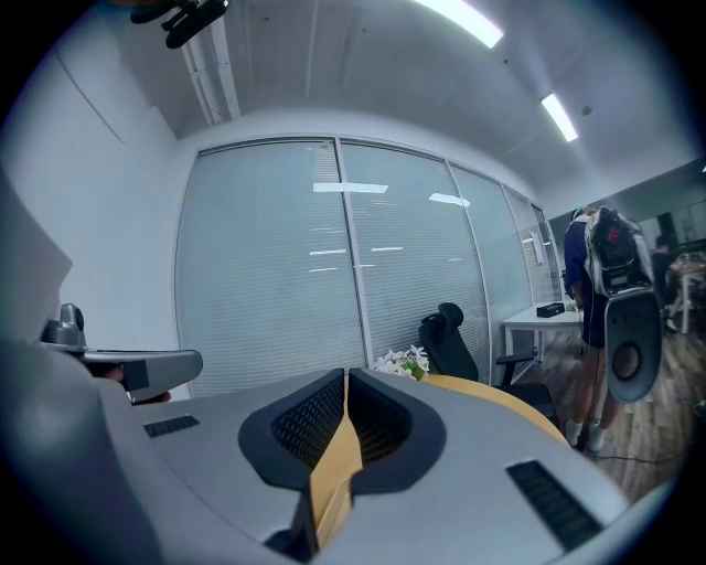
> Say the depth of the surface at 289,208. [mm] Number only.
896
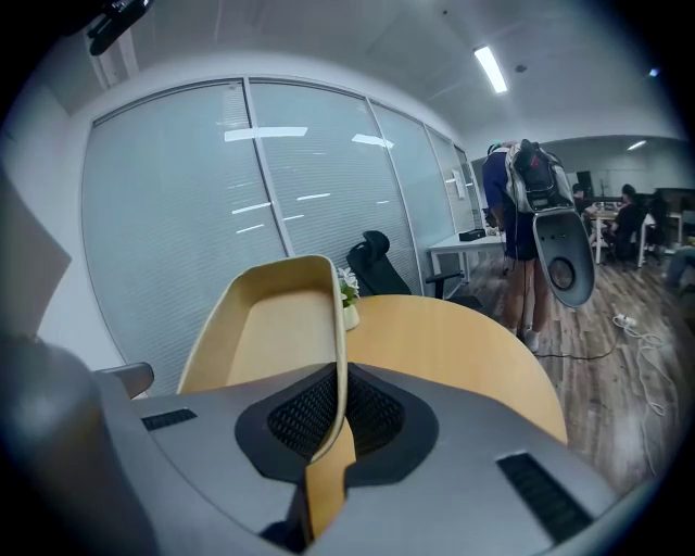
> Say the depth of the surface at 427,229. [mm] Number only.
1505
